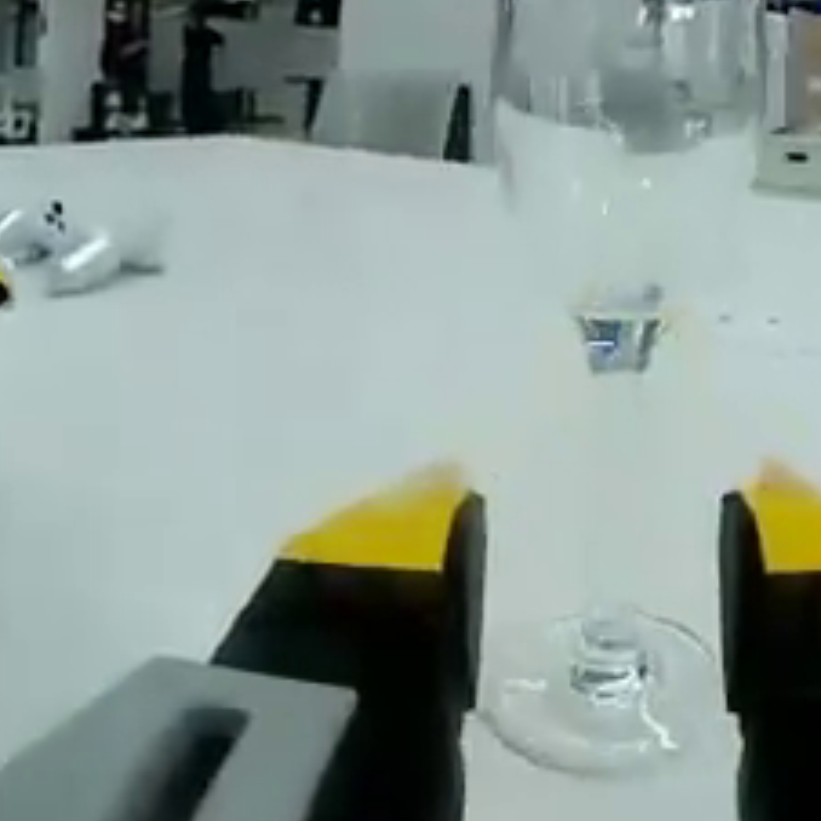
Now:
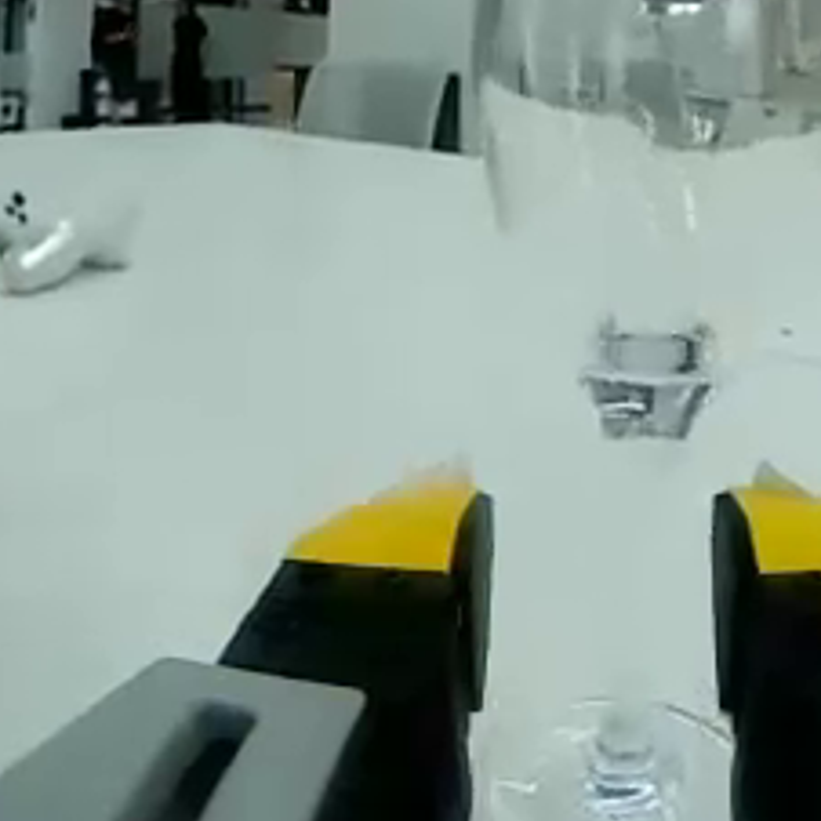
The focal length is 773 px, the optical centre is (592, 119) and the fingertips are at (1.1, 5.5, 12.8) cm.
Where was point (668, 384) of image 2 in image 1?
[633, 319]
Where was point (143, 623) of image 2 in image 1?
[166, 607]
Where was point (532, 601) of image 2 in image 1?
[530, 523]
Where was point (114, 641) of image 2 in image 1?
[135, 623]
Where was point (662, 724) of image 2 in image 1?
[644, 627]
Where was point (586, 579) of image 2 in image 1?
[580, 513]
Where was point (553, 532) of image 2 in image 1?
[553, 476]
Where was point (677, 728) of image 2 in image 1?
[657, 633]
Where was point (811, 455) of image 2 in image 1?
[814, 446]
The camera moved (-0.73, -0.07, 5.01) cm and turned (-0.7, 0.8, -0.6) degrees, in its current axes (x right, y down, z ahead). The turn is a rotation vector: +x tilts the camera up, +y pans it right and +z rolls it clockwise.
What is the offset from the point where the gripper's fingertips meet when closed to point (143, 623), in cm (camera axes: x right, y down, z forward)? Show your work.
Match in image 1: (166, 607)
Lens distortion: too large to triangulate
Estimated depth ≈ 17.0 cm
Right of the camera ≈ -13.8 cm
Down from the camera ≈ 15.5 cm
From the fingertips = (right, down, depth) - fingertips = (-13.8, 15.5, 17.0) - (1.1, 5.5, 12.8) = (-14.9, 10.0, 4.2) cm
Is that point where the fingertips would close? no
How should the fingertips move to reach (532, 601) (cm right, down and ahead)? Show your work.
Match in image 1: (530, 523)
Lens distortion: too large to triangulate
Estimated depth ≈ 21.7 cm
Right of the camera ≈ -2.0 cm
Down from the camera ≈ 15.8 cm
From the fingertips = (right, down, depth) - fingertips = (-2.0, 15.8, 21.7) - (1.1, 5.5, 12.8) = (-3.1, 10.3, 8.9) cm
Is that point where the fingertips would close? no
